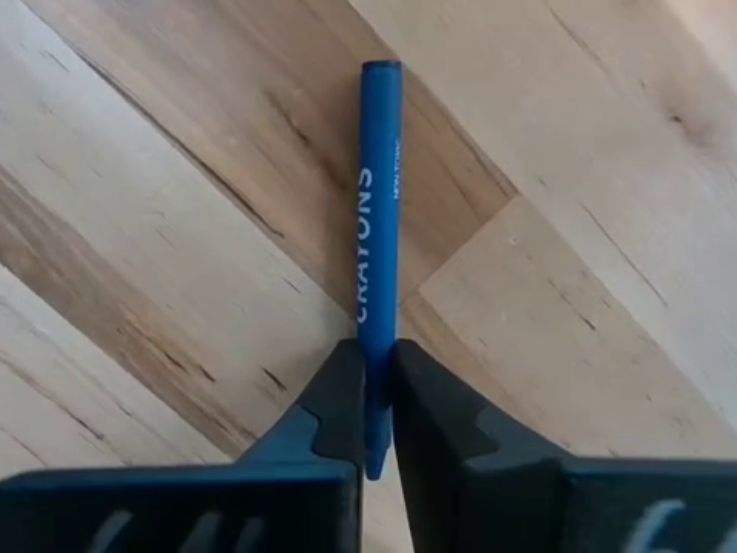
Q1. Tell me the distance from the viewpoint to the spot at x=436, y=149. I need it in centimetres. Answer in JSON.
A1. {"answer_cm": 9.9}

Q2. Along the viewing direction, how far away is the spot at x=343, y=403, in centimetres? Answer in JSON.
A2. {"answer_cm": 7.5}

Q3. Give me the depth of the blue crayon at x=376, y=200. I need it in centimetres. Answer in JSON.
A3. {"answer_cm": 9.2}

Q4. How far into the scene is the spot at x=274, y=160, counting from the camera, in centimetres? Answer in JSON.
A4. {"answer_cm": 9.7}

